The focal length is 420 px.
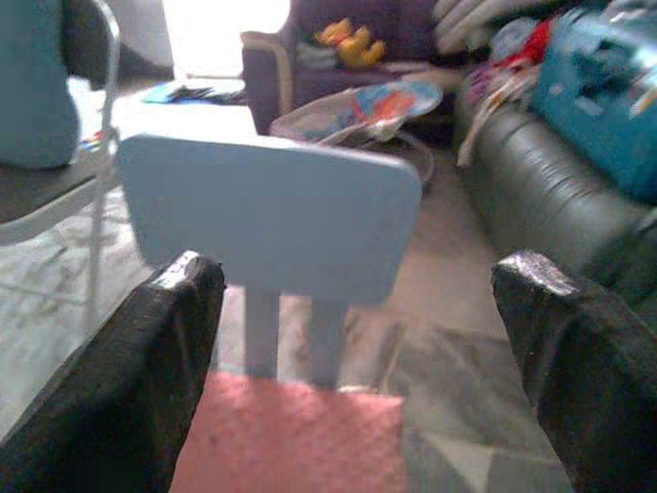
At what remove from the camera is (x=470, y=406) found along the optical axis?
2.846 feet

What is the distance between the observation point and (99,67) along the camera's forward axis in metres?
0.803

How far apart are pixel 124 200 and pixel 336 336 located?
0.971ft

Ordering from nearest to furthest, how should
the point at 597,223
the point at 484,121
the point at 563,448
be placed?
the point at 563,448
the point at 597,223
the point at 484,121

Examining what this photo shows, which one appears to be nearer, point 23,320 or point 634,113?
point 634,113

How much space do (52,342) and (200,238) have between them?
0.692 m

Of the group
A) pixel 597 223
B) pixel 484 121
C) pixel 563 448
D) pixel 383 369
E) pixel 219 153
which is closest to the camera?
pixel 563 448

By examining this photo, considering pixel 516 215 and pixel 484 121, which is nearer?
pixel 516 215

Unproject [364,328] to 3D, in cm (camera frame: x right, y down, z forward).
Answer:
(9.0, 21.4, 102.5)

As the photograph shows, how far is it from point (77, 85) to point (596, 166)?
106.9 cm

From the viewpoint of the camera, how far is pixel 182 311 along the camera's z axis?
0.238 feet

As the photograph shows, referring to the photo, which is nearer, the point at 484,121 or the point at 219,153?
the point at 219,153

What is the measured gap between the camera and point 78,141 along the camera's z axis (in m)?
0.843

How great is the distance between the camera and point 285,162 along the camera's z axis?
433 millimetres

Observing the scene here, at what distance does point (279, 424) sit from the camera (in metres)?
0.457

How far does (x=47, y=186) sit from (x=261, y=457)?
682 mm

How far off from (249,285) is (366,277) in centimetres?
14.1

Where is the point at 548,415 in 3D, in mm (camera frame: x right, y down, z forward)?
(45, 35, 84)

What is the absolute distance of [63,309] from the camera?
1020 millimetres

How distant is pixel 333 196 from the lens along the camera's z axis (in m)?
0.439

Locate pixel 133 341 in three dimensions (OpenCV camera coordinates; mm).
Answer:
(-30, 15, 63)

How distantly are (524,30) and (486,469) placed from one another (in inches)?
49.78

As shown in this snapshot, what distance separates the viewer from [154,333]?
2.56 inches
